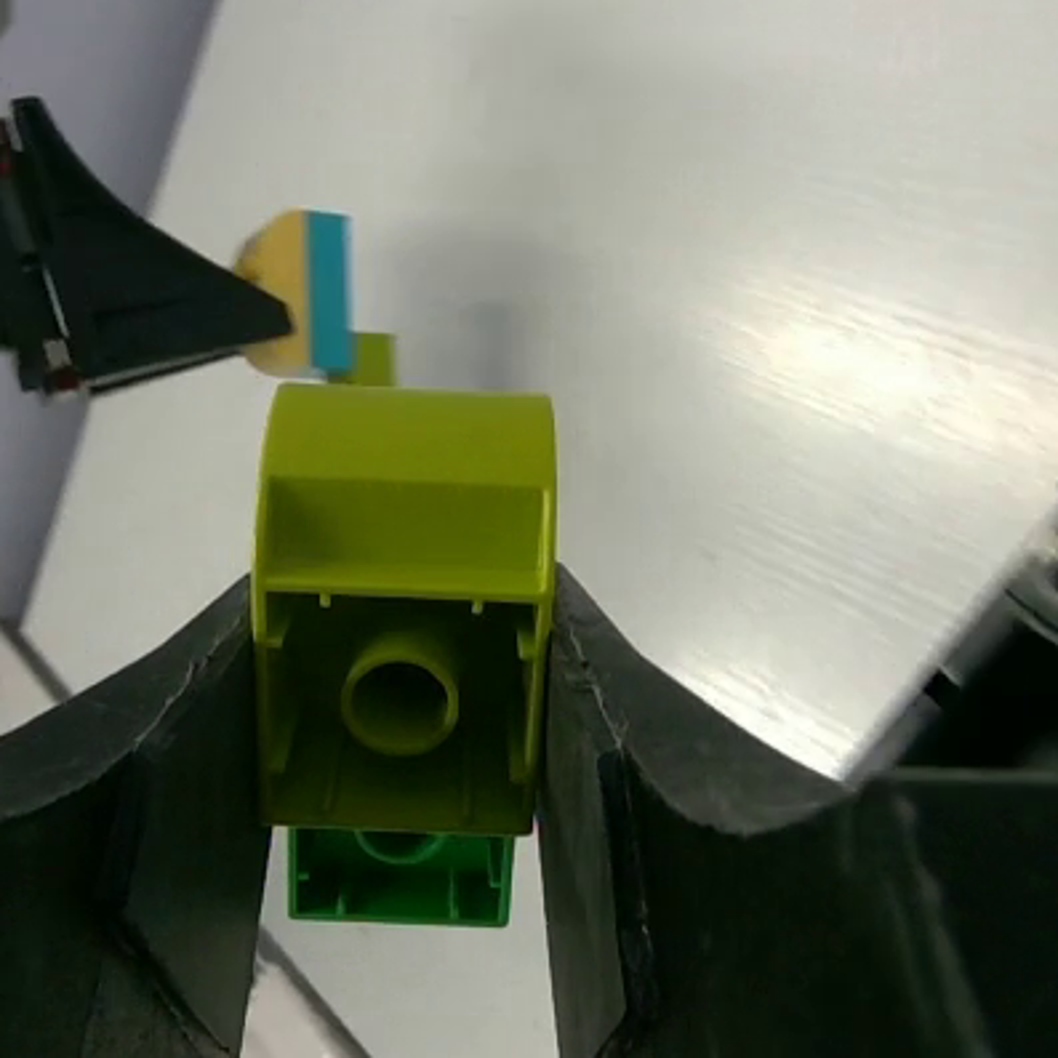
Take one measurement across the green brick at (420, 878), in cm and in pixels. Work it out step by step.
True size: about 2.9 cm
Edge pixels: (292, 874), (511, 881)
Size in pixels = sqrt((511 - 292)^2 + (881 - 874)^2) = 219 px
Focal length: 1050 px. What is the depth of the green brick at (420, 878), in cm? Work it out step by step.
Distance from the camera = focal length * true size / size in pixels = 1050 * 2.9 / 219 = 13.9 cm
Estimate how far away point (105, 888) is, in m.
0.07
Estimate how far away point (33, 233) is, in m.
0.36
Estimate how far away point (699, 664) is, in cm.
39.6
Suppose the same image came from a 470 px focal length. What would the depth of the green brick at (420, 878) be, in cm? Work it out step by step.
Distance from the camera = focal length * true size / size in pixels = 470 * 2.9 / 219 = 6.2 cm
